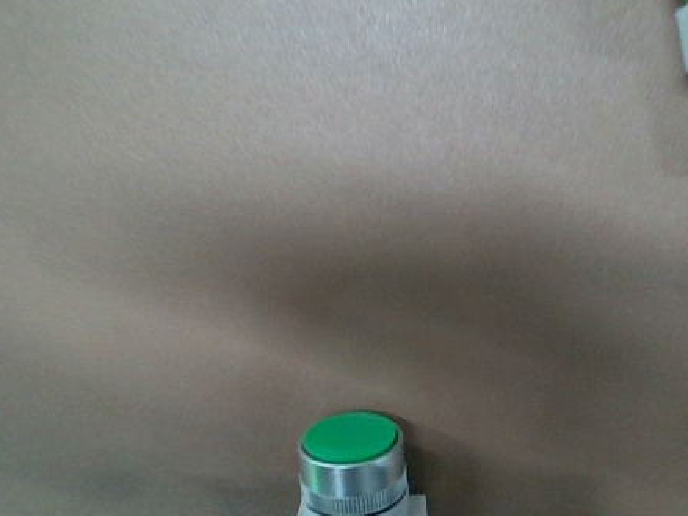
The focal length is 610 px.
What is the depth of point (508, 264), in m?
0.153
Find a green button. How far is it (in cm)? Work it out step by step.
Position in the image: (347, 436)
Endpoints: (303, 438), (395, 438)
Apparent size = 395 - 303 = 92 px
Actual size: about 2.4 cm
Distance from the camera = focal length * actual size / apparent size = 610 * 2.4 / 92 = 15.9 cm
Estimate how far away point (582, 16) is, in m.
0.136
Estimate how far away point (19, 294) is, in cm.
16.0
